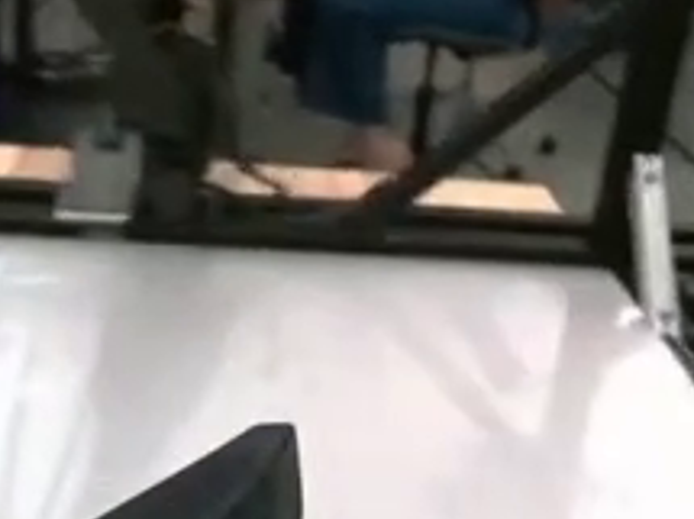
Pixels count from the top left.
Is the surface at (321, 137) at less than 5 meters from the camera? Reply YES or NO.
YES

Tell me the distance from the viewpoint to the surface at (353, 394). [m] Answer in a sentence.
The z-distance from the camera to the surface at (353, 394) is 0.658 meters.

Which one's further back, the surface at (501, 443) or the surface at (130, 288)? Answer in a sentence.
Between the surface at (501, 443) and the surface at (130, 288), the object deeper in the scene is the surface at (130, 288).

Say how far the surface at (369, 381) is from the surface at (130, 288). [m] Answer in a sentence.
A straight line from the surface at (369, 381) to the surface at (130, 288) would be 0.187 meters long.

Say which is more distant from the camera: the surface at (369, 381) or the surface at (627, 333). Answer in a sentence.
Comparing how far the surface at (369, 381) and the surface at (627, 333) are from the camera, the farther is the surface at (627, 333).

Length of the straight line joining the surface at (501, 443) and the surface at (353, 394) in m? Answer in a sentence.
distance from the surface at (501, 443) to the surface at (353, 394) is roughly 0.098 meters

